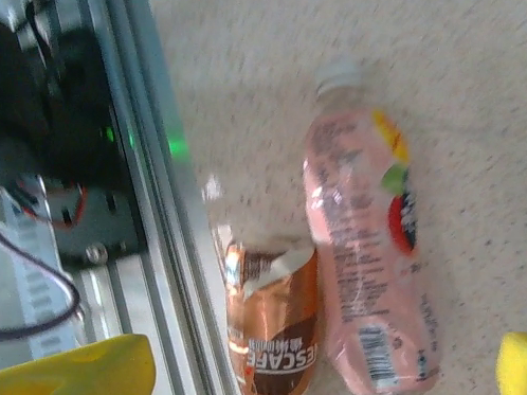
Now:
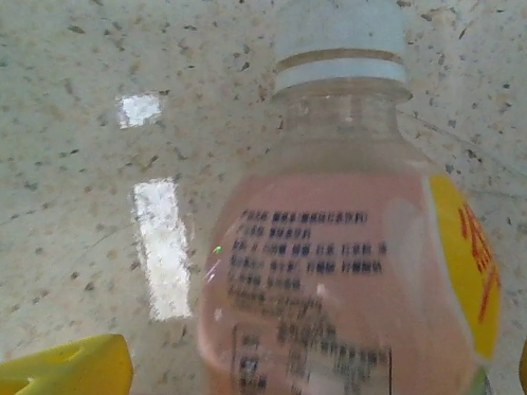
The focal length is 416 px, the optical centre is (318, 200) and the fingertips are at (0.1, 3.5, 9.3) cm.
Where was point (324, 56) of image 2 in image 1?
[332, 79]
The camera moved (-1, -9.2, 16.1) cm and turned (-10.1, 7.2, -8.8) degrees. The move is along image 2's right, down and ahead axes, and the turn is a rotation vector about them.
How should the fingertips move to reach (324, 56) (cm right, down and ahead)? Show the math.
Same point in image 1: (332, 79)
Lens distortion: small
With the camera's turn undone = (332, 79) rotated by (10.1, -7.2, 8.8) degrees = (304, -6)
Parallax in y = -6 - 56 = -62 px
Pixels from centre = -6 - 200 = -206 px
Depth = (focal length × move down - pixels from centre × move ahead) / parallax = (416 × (-9.2) - (-206) × 16.1) / (-62) = (-3827.2 - (-3316.6)) / (-62) = -510.6 / (-62) = 8.2 cm
Right of the camera = (x - centre x) × depth / focal length = (324 - 318) × 8.2 / 416 = 0.1 cm
Down from the camera = (y - centre y) × depth / focal length = (56 - 200) × 8.2 / 416 = -2.8 cm
From the fingertips = (right, down, depth) - fingertips = (0.1, -2.8, 8.2) - (0.1, 3.5, 9.3) = (0.0, -6.3, -1.1) cm
Between the fingers? no
